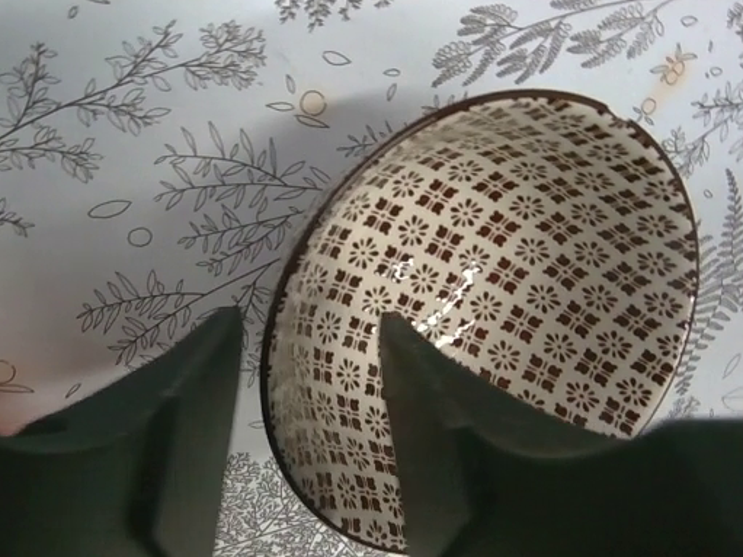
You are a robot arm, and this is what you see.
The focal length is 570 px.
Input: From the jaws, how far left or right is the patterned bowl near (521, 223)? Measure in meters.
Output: right by 0.064 meters
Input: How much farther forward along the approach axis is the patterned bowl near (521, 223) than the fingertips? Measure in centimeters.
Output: ~3.6 centimeters
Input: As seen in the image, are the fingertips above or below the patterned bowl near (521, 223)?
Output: below
